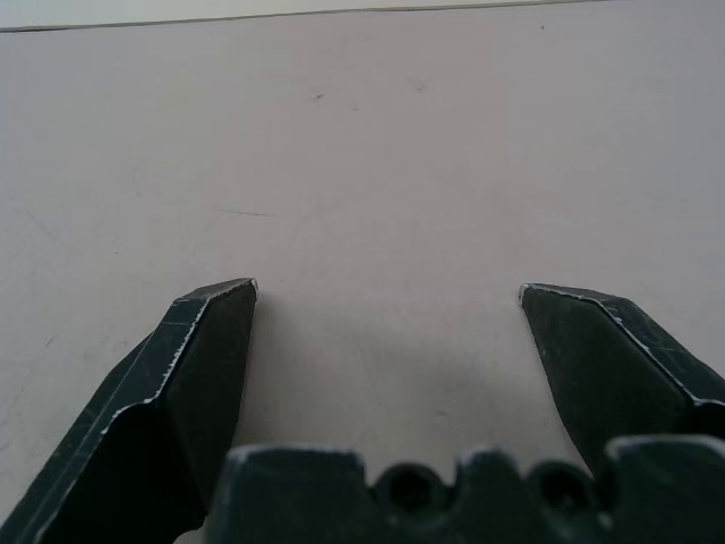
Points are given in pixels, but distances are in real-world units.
point-to-point distance the spot at <654, 330>–the spot at <578, 387> ... 17 millimetres
the spot at <578, 387> range from camera ... 78 millimetres
lens-to-spot at <114, 314> distance ... 103 millimetres
